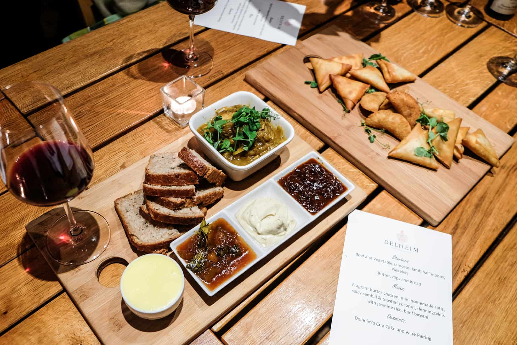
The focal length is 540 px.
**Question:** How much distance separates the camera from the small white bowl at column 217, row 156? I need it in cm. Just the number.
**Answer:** 69.1

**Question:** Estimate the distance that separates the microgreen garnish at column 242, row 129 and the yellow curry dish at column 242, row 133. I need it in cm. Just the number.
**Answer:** 0.5

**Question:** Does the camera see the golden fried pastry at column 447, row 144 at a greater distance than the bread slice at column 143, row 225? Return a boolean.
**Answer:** true

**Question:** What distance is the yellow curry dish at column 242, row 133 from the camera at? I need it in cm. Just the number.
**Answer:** 70.4

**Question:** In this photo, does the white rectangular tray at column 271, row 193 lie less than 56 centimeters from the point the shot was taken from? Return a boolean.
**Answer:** false

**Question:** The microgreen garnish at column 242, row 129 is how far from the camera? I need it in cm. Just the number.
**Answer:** 70.3

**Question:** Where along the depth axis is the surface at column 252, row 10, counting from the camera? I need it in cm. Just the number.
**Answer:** 97.5

